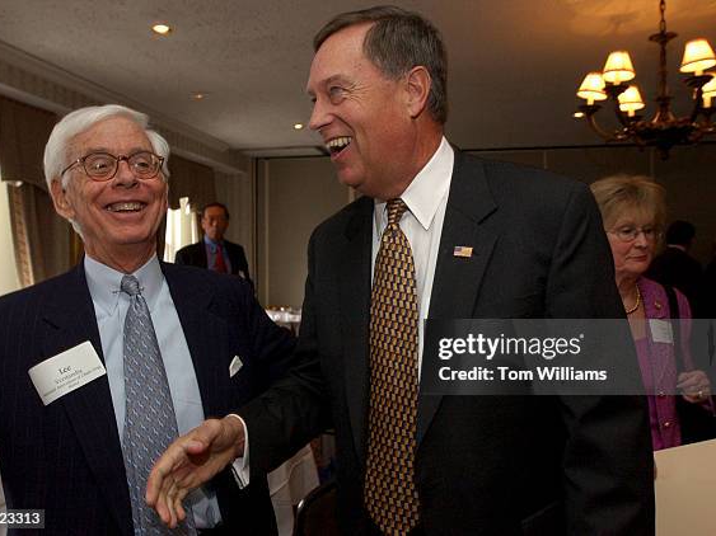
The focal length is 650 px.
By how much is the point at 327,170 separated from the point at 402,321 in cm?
966

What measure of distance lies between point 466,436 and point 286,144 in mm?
8882

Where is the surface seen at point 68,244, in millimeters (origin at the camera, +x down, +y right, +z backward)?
(-246, -3032, -6761)

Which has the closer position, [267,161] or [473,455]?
[473,455]

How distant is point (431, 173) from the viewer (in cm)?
133

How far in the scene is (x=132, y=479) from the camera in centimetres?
134

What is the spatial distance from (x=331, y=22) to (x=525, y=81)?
560 centimetres

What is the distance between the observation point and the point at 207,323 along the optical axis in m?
1.53

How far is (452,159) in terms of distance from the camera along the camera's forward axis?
53.3 inches

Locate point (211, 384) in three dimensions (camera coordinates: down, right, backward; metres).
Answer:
(0.26, -0.33, -1.47)

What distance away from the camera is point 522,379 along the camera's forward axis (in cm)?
114

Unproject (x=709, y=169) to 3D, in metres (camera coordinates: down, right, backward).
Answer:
(-1.48, 5.29, -9.80)

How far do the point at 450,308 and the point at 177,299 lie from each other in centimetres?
71

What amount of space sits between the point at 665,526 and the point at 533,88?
5.81 m

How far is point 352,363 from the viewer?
129cm

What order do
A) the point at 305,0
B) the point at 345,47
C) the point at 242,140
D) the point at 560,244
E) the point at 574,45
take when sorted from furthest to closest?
the point at 242,140 > the point at 574,45 > the point at 305,0 > the point at 345,47 > the point at 560,244

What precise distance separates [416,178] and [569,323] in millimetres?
431

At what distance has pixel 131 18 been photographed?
472cm

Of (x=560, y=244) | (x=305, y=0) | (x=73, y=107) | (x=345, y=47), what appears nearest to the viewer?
(x=560, y=244)

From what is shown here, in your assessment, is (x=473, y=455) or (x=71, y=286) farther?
(x=71, y=286)

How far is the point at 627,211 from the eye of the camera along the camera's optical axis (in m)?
2.08

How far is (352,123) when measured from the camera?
4.30 feet

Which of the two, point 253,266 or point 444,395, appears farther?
point 253,266
